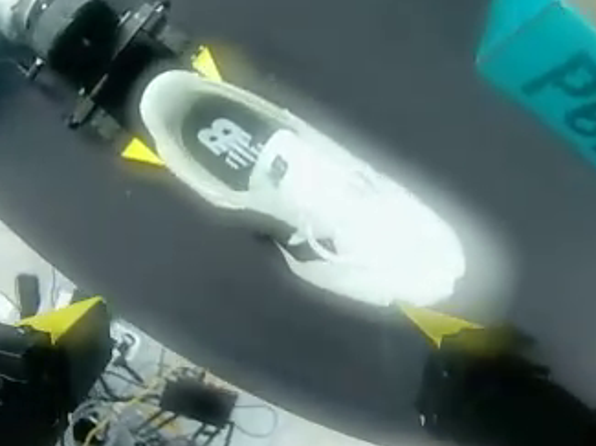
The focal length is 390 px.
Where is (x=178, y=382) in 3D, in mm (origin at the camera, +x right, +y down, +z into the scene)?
(-316, 456, 983)

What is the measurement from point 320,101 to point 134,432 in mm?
1052

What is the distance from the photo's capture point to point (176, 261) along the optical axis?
13.58 inches

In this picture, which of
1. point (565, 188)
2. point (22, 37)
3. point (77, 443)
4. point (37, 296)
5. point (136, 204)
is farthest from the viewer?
point (37, 296)

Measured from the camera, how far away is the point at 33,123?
330 mm

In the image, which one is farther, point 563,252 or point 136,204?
point 563,252

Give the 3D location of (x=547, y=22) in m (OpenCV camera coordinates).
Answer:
(0.207, -0.147, 0.231)

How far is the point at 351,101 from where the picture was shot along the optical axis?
349 mm

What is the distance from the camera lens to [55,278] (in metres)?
0.973

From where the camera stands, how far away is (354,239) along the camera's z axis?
0.928 feet

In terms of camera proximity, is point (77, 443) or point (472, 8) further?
point (77, 443)

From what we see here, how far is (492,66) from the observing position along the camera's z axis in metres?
0.334

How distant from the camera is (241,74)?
1.122ft

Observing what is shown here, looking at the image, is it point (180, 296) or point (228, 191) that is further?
point (180, 296)

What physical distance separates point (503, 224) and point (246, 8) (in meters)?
0.344

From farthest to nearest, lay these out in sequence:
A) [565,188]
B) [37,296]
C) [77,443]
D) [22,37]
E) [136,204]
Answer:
[37,296] > [77,443] > [565,188] > [136,204] > [22,37]

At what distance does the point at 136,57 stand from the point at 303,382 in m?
0.336

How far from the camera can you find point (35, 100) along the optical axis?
329 mm

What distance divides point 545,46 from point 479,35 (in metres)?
0.113

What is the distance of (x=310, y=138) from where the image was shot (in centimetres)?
26.9

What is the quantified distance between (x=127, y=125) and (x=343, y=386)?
317mm

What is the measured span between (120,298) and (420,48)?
0.389 m

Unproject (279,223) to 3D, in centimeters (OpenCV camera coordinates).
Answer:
(-1.3, 0.0, 27.4)
